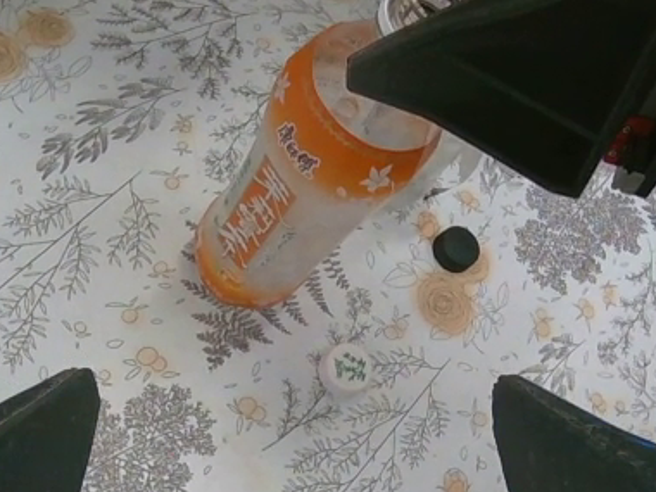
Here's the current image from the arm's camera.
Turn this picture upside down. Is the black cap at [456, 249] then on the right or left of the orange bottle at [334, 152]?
left
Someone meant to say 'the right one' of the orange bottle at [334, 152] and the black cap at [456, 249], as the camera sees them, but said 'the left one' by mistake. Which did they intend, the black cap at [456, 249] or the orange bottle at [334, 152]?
the black cap
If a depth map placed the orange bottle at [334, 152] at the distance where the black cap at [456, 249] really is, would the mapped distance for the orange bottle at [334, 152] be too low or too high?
too high
